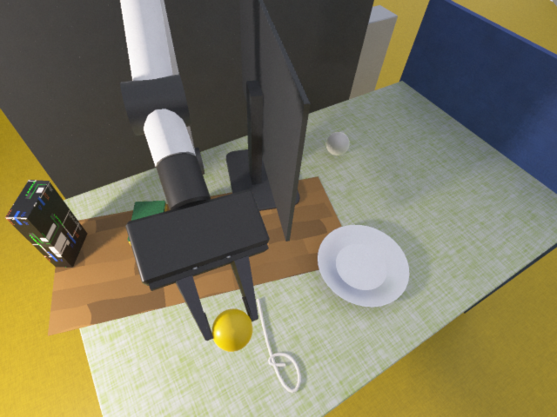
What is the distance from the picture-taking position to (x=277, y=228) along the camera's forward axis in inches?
32.61

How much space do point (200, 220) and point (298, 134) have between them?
20.4cm

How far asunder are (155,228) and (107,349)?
0.455 metres

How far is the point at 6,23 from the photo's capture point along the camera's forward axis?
74.7 cm

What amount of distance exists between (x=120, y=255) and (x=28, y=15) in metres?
0.576

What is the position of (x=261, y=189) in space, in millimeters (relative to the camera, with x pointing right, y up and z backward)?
(-44, 49, -887)

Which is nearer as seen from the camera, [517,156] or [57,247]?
[57,247]

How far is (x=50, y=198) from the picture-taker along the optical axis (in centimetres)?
65.2

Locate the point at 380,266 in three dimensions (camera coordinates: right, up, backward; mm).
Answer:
(234, -132, -777)

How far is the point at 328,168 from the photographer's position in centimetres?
96.3

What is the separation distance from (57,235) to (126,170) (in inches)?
22.29

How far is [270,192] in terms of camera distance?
34.79 inches

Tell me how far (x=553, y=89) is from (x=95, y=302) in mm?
1191

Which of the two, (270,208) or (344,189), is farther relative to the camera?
(344,189)

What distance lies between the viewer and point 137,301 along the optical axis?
701 millimetres

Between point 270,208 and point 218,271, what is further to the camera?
point 270,208

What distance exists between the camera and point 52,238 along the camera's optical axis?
26.13 inches

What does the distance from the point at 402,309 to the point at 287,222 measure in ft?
1.052

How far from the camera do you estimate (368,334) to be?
2.255 feet

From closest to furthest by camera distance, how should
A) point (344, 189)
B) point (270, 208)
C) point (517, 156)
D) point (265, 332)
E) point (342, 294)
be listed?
point (265, 332) < point (342, 294) < point (270, 208) < point (344, 189) < point (517, 156)

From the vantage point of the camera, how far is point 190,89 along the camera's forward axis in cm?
110.6

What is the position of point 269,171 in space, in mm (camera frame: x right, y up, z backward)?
(-20, 83, -757)

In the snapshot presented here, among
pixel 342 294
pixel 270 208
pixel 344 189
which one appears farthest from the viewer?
pixel 344 189
